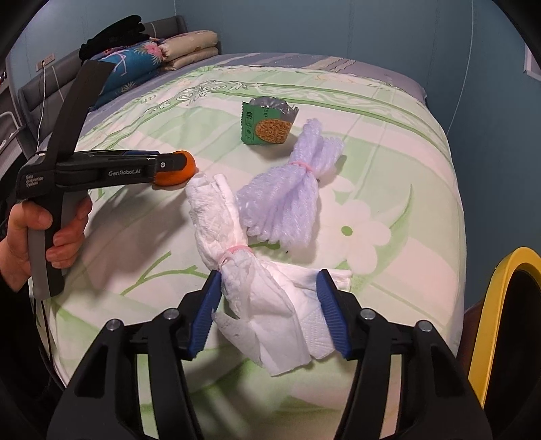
The spot at pixel (241, 283) or the spot at pixel (214, 53), which one's closer?
Options: the spot at pixel (214, 53) | the spot at pixel (241, 283)
the spot at pixel (241, 283)
The spot at pixel (170, 129) or the spot at pixel (283, 145), which one's closer?
Options: the spot at pixel (170, 129) | the spot at pixel (283, 145)
the spot at pixel (283, 145)
The spot at pixel (174, 257) or the spot at pixel (434, 163), which one's closer?
Options: the spot at pixel (174, 257) | the spot at pixel (434, 163)
the spot at pixel (174, 257)
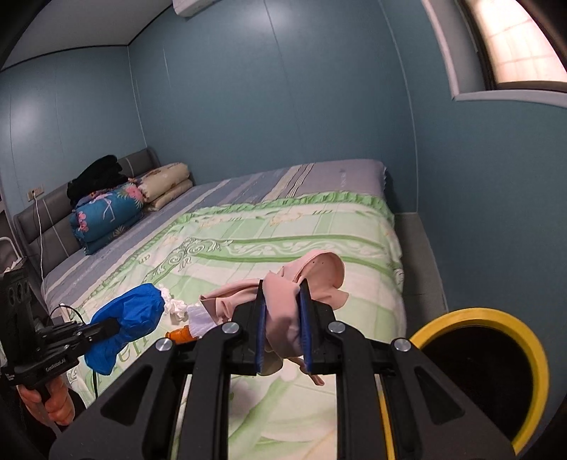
The spot at pixel (266, 194) or the spot at pixel (400, 189), which one's closer?
Options: the spot at pixel (400, 189) | the spot at pixel (266, 194)
the spot at pixel (266, 194)
The spot at pixel (286, 195) or the spot at pixel (374, 297), which one's closer?
Options: the spot at pixel (374, 297) | the spot at pixel (286, 195)
the spot at pixel (374, 297)
The spot at pixel (231, 342) or the spot at pixel (369, 137), which one's closer?
Options: the spot at pixel (231, 342) | the spot at pixel (369, 137)
the spot at pixel (231, 342)
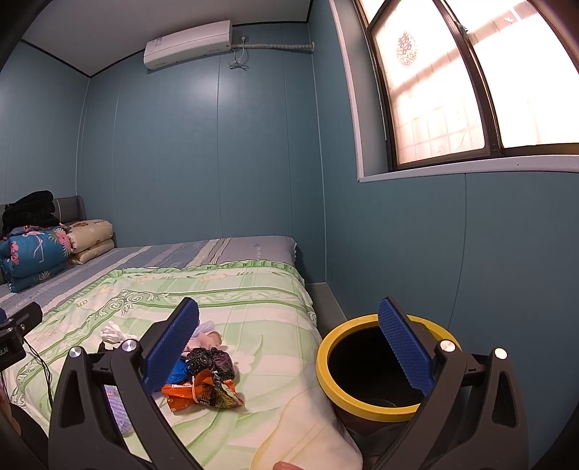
The spot at pixel (244, 192) or the spot at pixel (398, 84), which one's closer?
Options: the spot at pixel (244, 192) | the spot at pixel (398, 84)
the spot at pixel (398, 84)
The spot at pixel (223, 263) or the spot at pixel (328, 303), which one's closer?
Options: the spot at pixel (223, 263) | the spot at pixel (328, 303)
the spot at pixel (223, 263)
The spot at pixel (457, 231) or the spot at pixel (221, 143), which one's closer?
Options: the spot at pixel (457, 231) | the spot at pixel (221, 143)
the spot at pixel (457, 231)
